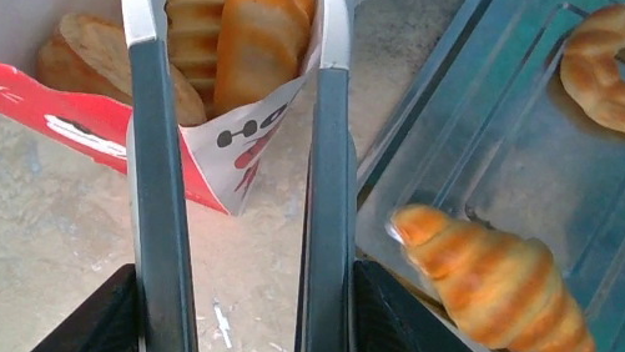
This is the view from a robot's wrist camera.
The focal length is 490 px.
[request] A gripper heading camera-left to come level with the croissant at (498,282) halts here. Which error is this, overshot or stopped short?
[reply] overshot
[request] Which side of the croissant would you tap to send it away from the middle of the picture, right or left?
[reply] left
